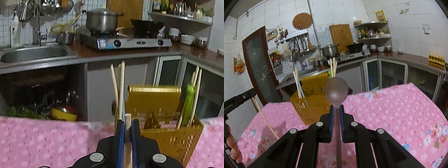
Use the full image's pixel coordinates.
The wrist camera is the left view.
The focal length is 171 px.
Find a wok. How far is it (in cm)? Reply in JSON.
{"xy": [147, 25], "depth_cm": 136.0}
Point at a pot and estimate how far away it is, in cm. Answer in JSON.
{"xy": [101, 19], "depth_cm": 115.1}
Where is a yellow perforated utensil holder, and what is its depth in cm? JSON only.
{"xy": [169, 131], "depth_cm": 26.2}
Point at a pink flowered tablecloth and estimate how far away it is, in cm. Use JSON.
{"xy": [4, 155], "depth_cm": 28.1}
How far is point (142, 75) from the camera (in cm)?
138.4
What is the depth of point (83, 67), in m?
1.01
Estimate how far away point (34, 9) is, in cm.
103.6
